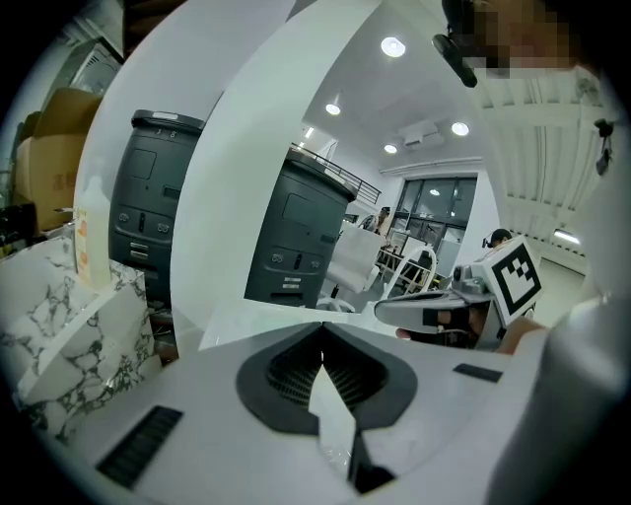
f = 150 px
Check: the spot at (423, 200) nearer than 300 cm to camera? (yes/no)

no

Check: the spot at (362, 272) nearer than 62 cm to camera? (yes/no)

no

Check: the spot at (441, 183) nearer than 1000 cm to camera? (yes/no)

yes

